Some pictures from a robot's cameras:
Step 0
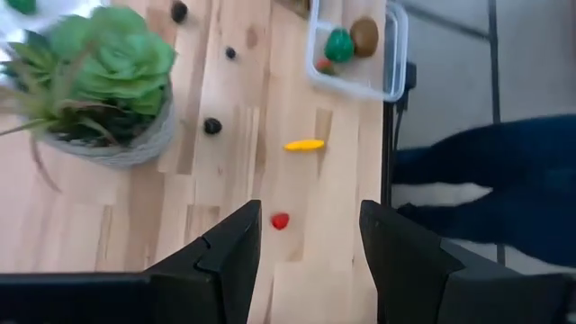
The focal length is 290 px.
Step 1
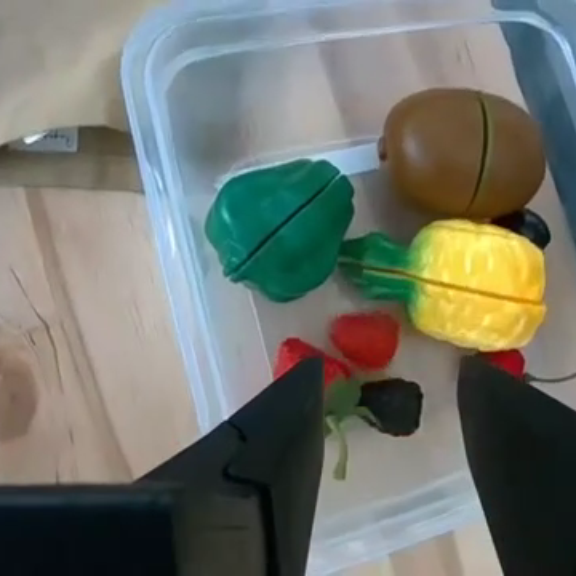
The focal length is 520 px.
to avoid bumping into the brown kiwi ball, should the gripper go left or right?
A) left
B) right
A
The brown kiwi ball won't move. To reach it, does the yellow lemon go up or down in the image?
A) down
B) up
B
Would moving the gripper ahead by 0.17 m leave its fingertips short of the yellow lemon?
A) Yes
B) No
B
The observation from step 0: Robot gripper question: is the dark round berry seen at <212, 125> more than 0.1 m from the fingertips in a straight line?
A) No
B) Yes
B
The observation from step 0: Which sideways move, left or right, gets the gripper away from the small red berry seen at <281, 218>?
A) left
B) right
B
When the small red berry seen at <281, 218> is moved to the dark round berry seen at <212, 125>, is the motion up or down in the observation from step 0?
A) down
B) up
B
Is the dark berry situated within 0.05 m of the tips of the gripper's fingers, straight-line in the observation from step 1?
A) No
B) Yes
A
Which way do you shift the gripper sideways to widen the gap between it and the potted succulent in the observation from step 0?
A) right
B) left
A
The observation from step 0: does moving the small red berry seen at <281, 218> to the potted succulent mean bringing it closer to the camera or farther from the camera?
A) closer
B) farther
A
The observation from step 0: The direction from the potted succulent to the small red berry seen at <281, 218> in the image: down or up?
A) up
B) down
B
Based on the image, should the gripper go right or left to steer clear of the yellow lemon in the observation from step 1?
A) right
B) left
B
